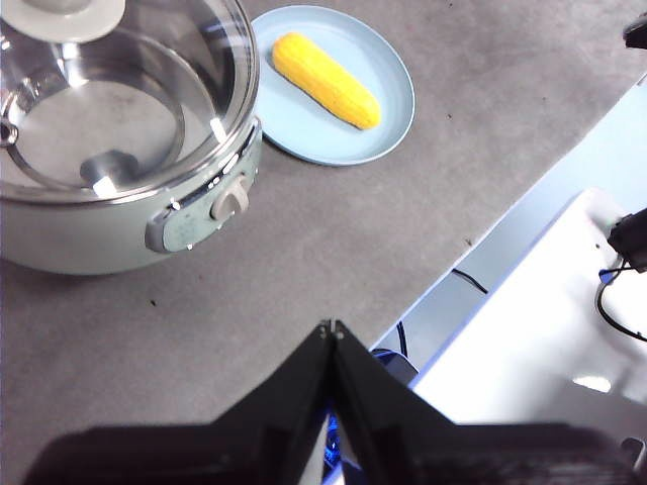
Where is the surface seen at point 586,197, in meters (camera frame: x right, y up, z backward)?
(0.341, 0.061, -0.615)

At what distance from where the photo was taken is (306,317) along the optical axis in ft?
1.36

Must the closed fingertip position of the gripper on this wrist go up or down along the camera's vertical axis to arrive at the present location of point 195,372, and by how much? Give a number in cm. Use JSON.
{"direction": "down", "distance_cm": 7.8}

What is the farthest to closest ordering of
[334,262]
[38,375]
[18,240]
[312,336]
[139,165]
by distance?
[334,262] > [139,165] > [38,375] > [18,240] > [312,336]

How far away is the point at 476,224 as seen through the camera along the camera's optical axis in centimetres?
49.9

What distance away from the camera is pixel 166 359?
370 mm

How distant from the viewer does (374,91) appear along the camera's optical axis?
522mm

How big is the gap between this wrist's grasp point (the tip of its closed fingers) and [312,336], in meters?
0.02

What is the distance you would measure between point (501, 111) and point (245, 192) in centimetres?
38.6

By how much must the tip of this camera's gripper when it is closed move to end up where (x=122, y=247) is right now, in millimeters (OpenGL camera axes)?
(-139, 24, -176)

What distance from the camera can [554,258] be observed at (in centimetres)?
54.8

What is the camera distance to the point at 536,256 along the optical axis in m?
0.55

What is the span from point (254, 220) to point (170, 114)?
117mm

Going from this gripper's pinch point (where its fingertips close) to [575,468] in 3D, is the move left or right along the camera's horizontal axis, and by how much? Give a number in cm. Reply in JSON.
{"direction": "right", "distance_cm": 2.8}

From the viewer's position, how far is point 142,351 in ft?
1.21

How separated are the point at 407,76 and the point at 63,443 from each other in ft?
1.75

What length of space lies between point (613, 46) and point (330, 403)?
0.78 metres

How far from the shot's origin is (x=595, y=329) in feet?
1.68

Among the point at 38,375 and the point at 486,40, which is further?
the point at 486,40

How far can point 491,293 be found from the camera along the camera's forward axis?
1.714ft

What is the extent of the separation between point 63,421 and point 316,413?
1.047 feet

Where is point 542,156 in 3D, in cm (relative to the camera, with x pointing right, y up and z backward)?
(25.7, 10.6, -56.2)

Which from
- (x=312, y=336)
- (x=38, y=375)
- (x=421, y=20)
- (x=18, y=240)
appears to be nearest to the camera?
(x=312, y=336)

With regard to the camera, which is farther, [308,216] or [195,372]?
[308,216]

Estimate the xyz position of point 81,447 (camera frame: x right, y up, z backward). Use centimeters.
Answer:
(-2.9, -2.4, -5.4)

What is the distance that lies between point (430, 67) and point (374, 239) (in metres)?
0.25

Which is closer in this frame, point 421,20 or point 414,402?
point 414,402
